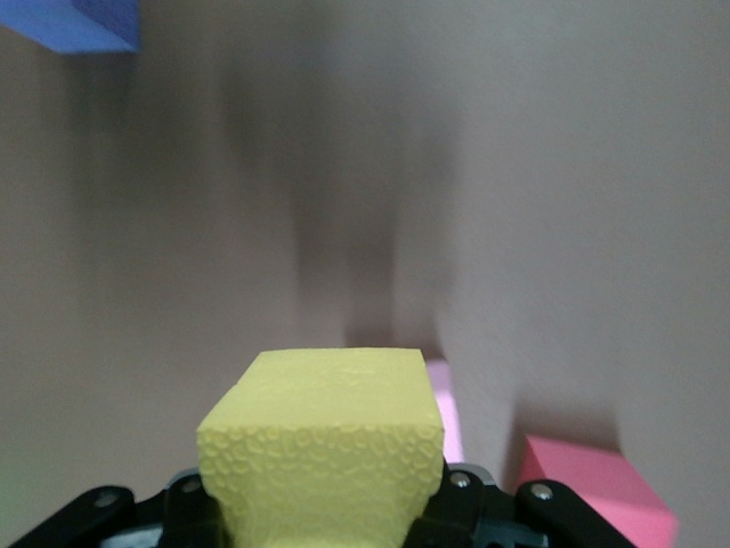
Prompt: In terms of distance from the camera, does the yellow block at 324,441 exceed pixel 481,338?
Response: No

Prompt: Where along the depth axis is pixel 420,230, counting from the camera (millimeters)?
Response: That's 279 mm.

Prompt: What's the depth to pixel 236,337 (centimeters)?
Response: 30.3 cm, roughly.

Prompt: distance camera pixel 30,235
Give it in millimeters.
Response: It's roughly 320 mm from the lens.

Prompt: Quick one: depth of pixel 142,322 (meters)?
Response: It's roughly 0.313 m from the lens.

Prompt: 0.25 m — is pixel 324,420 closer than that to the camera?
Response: Yes

